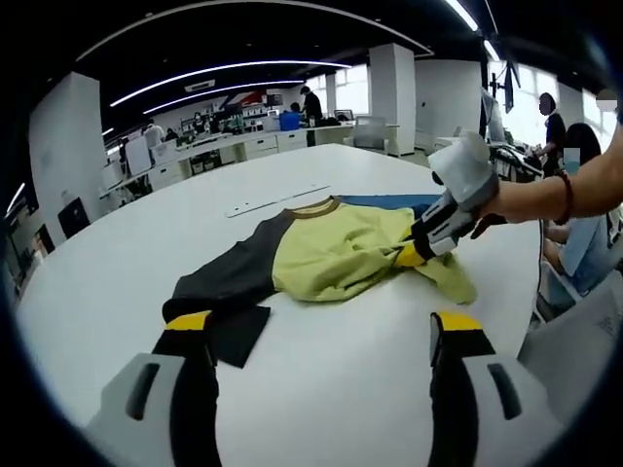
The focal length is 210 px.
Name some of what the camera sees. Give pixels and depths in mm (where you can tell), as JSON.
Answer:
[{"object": "white table", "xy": [321, 389], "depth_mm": 152}, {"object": "yellow shirt", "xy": [336, 256]}, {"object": "dark grey sleeve", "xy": [226, 277], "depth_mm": 282}, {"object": "blue sleeve", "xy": [394, 202], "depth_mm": 457}, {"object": "seated person", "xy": [584, 244]}, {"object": "thin pale outline strip", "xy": [277, 200], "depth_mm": 515}]

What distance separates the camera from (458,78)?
2925 mm

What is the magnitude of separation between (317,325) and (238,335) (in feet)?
0.313

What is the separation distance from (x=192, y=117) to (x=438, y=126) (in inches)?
277.27

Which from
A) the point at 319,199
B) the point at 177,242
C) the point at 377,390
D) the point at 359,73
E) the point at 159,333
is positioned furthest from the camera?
the point at 359,73

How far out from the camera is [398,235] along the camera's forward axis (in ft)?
1.144

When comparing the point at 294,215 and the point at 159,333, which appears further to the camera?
the point at 294,215

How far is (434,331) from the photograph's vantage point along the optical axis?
0.085 meters

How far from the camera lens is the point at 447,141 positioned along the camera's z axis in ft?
6.002

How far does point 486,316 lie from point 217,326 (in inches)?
13.65

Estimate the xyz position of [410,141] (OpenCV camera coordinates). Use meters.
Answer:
(2.070, -2.003, 4.109)

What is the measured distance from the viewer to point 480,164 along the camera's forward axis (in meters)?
0.156

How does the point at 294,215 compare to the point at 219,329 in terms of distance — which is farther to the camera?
the point at 294,215

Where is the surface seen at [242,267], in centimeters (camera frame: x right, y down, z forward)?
(-12.2, 6.1, 30.4)

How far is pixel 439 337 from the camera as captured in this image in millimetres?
74

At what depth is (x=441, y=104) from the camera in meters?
3.630

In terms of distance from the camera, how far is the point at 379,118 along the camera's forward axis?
2619 mm

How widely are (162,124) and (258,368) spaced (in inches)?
289.19
